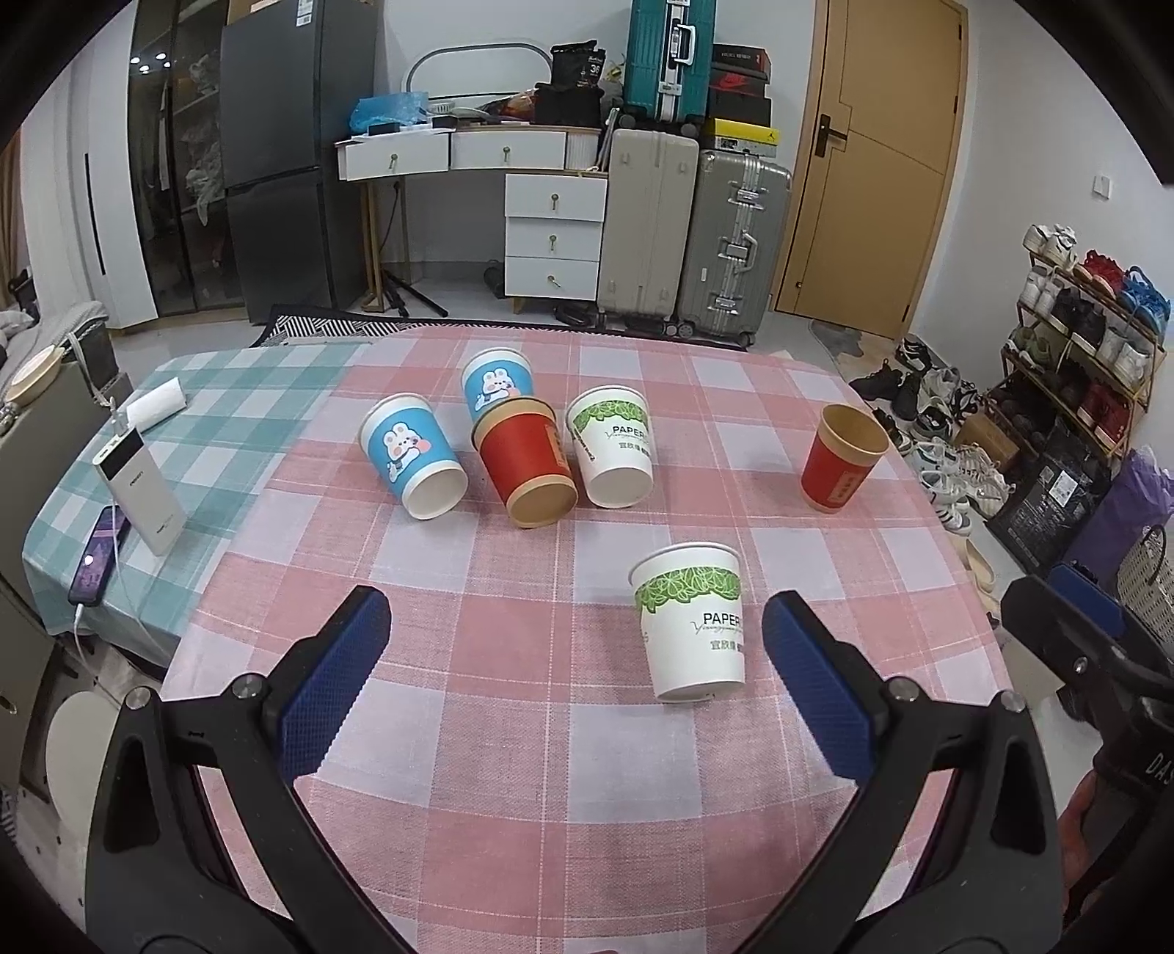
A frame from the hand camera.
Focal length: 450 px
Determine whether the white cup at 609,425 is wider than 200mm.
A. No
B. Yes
A. No

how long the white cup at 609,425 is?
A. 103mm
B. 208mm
A. 103mm

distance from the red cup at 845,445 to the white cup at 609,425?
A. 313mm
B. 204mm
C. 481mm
B. 204mm

